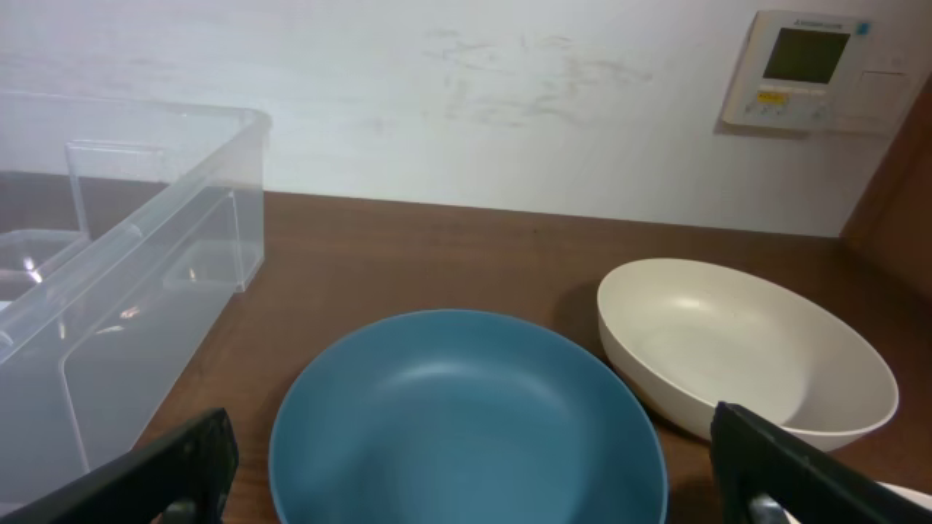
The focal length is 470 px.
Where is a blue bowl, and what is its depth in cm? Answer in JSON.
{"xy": [466, 422], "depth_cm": 30.6}
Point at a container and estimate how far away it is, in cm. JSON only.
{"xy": [131, 249], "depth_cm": 23.5}
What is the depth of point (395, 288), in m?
0.441
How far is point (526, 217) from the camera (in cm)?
61.1
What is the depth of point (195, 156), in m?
0.445
